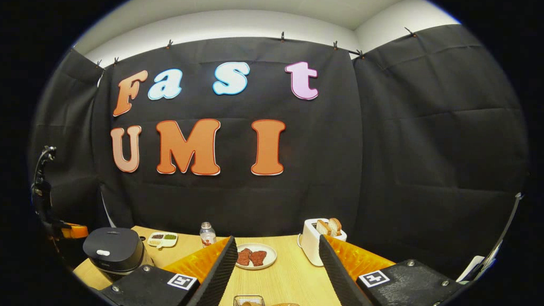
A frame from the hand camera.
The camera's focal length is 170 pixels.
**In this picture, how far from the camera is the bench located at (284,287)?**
0.387m.

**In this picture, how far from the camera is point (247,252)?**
0.611m.

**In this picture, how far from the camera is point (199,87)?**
0.802m.

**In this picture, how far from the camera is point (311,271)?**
0.471m.

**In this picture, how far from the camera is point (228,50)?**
0.819m.

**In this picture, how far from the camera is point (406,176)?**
0.603m.

